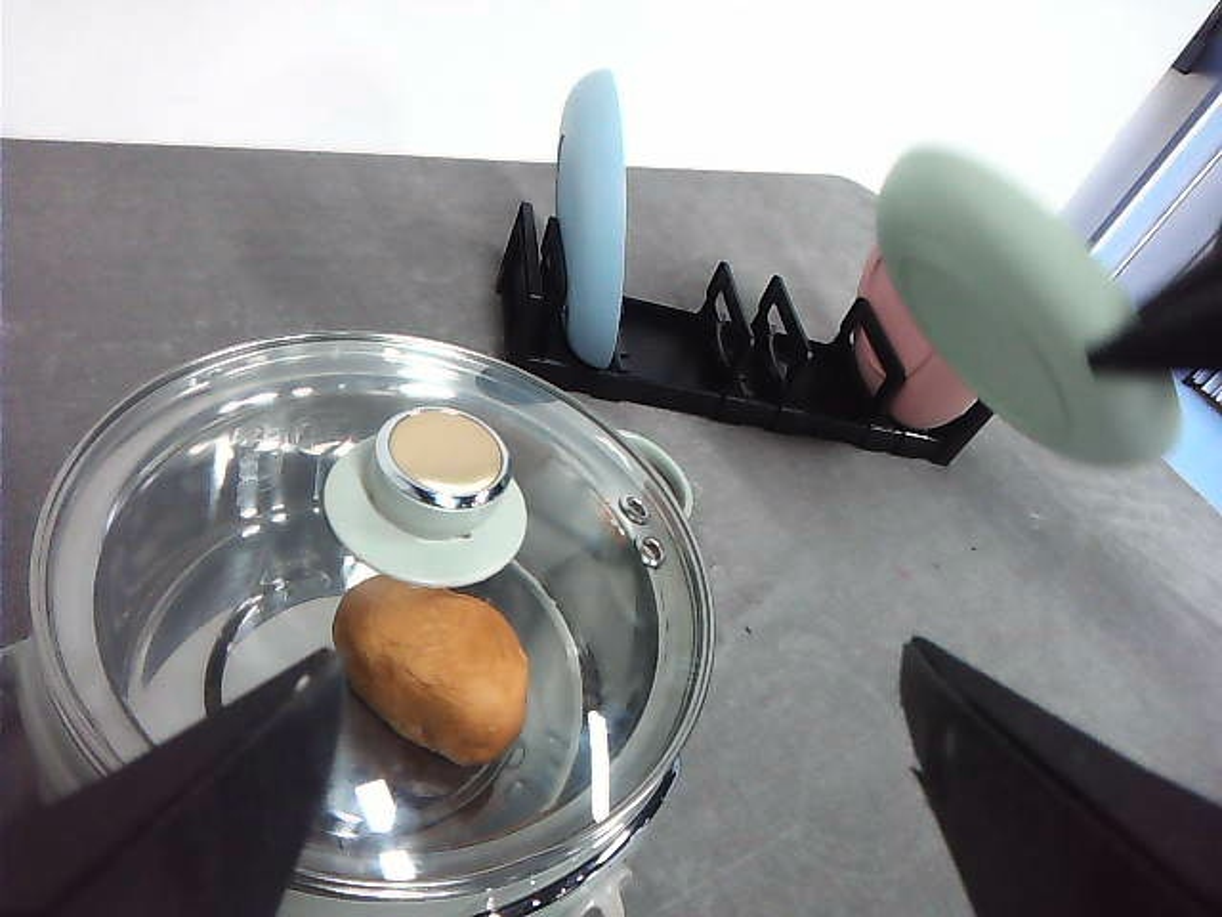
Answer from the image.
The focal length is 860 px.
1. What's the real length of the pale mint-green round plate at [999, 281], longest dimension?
16.4 cm
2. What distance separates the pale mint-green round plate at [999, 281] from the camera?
34.6 cm
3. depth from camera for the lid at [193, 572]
37.2 cm
